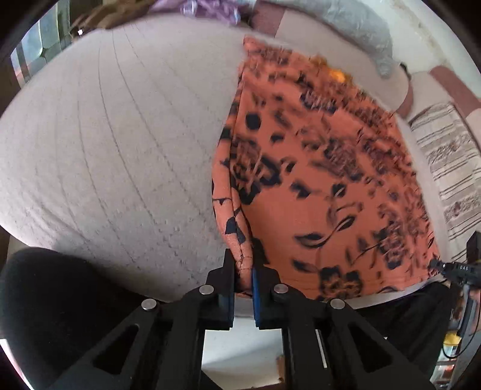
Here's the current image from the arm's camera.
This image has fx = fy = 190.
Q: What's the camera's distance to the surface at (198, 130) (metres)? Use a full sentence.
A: Along the camera's viewing axis, the surface at (198, 130) is 0.157 metres out.
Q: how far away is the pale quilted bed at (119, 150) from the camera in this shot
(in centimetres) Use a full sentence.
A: The z-distance from the camera to the pale quilted bed at (119, 150) is 13.0 centimetres.
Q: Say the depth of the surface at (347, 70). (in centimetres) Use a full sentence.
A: The surface at (347, 70) lies at roughly 44.1 centimetres from the camera.
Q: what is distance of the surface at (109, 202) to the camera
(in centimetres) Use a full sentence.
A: The surface at (109, 202) has a depth from the camera of 11.5 centimetres.
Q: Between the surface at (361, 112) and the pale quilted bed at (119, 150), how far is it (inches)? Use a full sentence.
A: The straight-line distance between the pale quilted bed at (119, 150) and the surface at (361, 112) is 15.6 inches.
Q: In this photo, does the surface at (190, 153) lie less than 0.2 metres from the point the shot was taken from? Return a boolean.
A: true
